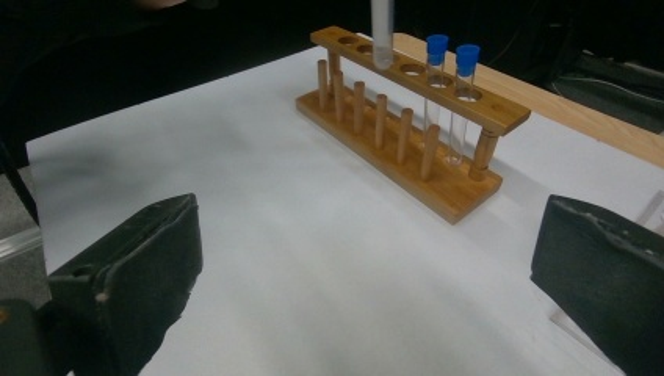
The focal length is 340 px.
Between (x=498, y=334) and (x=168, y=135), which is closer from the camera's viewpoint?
(x=498, y=334)

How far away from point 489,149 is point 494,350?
0.496ft

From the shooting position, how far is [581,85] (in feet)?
5.314

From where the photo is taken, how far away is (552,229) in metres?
0.079

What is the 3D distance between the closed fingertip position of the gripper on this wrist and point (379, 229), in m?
0.181

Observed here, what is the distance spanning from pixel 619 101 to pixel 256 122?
179.5 cm

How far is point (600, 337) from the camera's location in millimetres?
70

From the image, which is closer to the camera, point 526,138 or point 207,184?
point 207,184

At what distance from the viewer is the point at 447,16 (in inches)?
56.06

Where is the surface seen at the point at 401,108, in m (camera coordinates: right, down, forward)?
(0.087, -0.097, 0.420)

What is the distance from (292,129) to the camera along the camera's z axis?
0.398 meters

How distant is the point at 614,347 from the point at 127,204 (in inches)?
13.96

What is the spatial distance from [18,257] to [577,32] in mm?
2182

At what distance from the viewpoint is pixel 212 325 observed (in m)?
0.234

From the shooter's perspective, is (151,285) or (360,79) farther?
(360,79)

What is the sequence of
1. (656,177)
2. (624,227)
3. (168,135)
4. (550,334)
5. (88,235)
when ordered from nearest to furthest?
(624,227), (550,334), (88,235), (656,177), (168,135)

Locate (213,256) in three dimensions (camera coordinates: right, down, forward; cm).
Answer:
(-9.5, 5.5, 27.5)

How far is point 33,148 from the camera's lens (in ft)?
1.279

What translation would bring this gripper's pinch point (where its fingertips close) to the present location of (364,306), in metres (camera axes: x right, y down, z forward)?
(0.014, 0.077, 0.128)

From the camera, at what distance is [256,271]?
0.263 meters

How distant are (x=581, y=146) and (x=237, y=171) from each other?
14.21 inches

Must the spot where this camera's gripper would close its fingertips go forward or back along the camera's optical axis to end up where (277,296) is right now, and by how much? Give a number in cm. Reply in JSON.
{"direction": "forward", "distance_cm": 13.5}

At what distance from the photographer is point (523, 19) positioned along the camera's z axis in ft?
4.206

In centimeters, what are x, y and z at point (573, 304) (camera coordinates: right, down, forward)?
(5.4, 2.6, 7.5)

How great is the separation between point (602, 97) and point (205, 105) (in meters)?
1.793

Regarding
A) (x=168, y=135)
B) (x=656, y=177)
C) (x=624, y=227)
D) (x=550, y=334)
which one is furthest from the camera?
(x=168, y=135)

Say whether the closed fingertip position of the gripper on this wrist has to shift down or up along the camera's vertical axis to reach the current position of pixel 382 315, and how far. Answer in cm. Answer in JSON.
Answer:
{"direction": "down", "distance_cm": 8.2}
